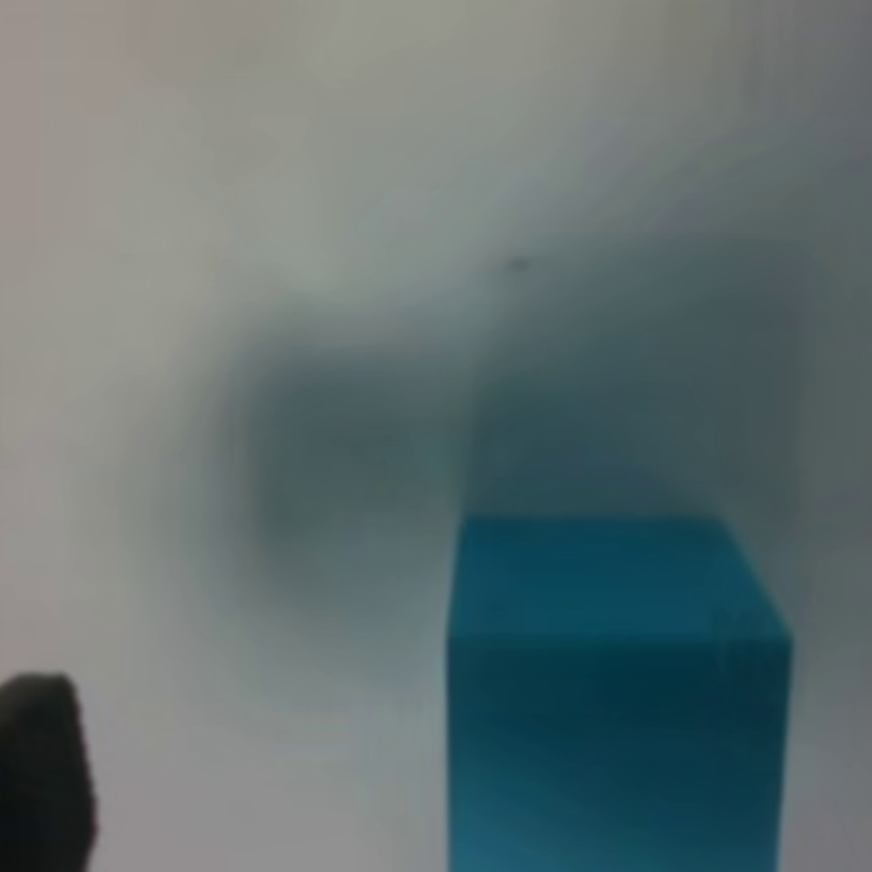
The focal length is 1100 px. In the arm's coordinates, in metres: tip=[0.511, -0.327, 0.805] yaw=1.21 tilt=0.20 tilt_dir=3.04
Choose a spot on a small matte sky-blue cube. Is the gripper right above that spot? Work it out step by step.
Small matte sky-blue cube: at (614, 691)
Where the gripper would land: (493, 682)
Error right in the picture ≈ 0.014 m
Error up in the picture ≈ -0.001 m
Picture right, in the arm's axes = (cos(yaw), sin(yaw)) = (cos(1.21), sin(1.21)) = (0.353, 0.936)
Picture up, in the arm's axes = (-sin(yaw), cos(yaw)) = (-0.936, 0.353)
Move = error right * picture right + error up * picture up = 0.014 * (0.353, 0.936) + (-0.001) * (-0.936, 0.353) = (0.006, 0.013) m
Goal = tip + move = (0.511, -0.327) + (0.006, 0.013) = (0.517, -0.314) m
Distance to move = sqrt(0.006^2 + 0.013^2) = 0.014 m
Lined up (within 0.02 m)? 0.014 < 0.02, so yes
